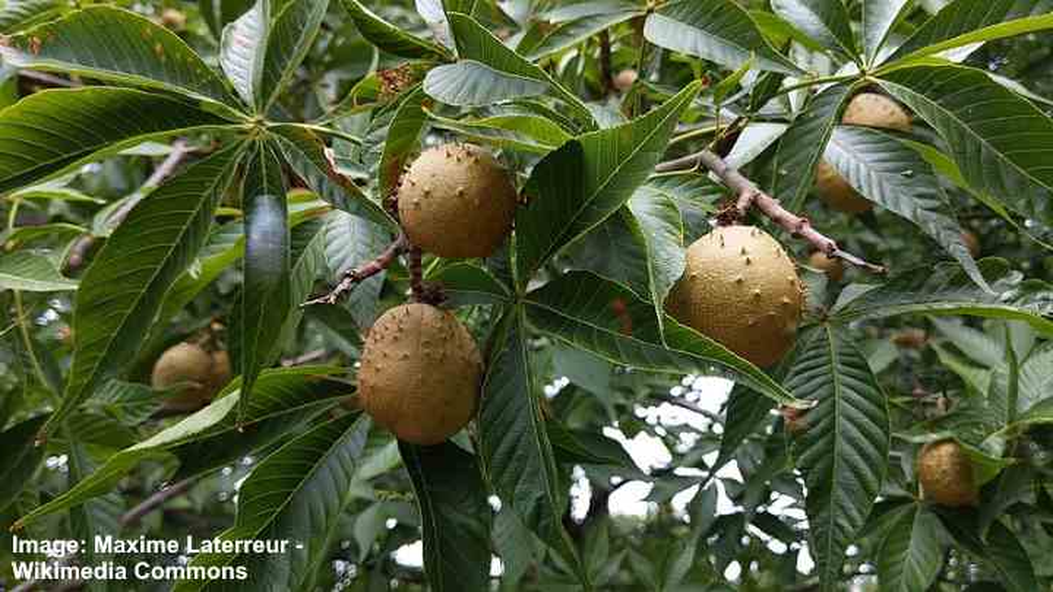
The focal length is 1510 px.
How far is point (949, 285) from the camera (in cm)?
47.8
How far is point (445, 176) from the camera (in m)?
0.44
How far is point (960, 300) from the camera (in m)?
0.47
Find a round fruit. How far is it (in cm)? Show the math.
Position in the image: (740, 293)
Opposite edges: (698, 240), (787, 350)
Span in the image = √((787 - 698)² + (350 - 240)²) = 141 px
Actual span ≈ 4.1 cm
Distance from the camera = focal length · actual span / span in the image = 1510 · 4.1 / 141 = 43.9 cm
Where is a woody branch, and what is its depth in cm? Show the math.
Position in the image: (764, 206)
Opposite edges: (661, 162), (884, 271)
Span in the image = √((884 - 661)² + (271 - 162)²) = 248 px
Actual span ≈ 7.3 cm
Distance from the camera = focal length · actual span / span in the image = 1510 · 7.3 / 248 = 44.4 cm
